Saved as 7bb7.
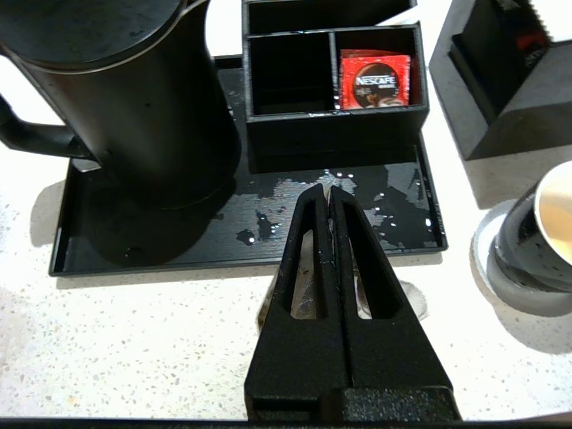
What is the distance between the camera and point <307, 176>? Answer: 38.0 centimeters, roughly.
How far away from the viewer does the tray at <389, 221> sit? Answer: Depth: 35.8 centimeters.
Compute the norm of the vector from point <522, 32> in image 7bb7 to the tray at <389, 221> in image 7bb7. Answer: ~17.7 centimeters
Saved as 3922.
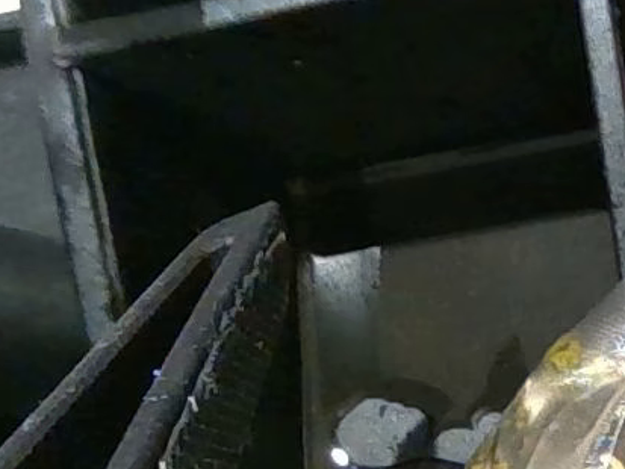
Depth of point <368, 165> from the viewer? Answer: Looks like 20.8 centimeters.
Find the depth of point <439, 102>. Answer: Roughly 17.8 centimeters.
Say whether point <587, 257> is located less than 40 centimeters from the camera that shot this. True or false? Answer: true
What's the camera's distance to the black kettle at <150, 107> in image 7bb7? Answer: The camera is 25.5 centimeters from the black kettle at <150, 107> in image 7bb7.
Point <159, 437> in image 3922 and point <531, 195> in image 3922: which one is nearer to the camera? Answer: Point <159, 437> in image 3922 is nearer the lens.
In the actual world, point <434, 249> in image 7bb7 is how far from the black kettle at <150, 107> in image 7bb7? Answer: I'd say 25.8 centimeters.
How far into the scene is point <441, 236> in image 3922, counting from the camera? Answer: Approximately 20.3 centimeters.
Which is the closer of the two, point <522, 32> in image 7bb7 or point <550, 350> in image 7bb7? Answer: Point <522, 32> in image 7bb7 is closer.
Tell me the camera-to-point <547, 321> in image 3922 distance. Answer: It's about 19.3 centimeters away.
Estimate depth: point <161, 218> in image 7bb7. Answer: Roughly 36.9 centimeters from the viewpoint.
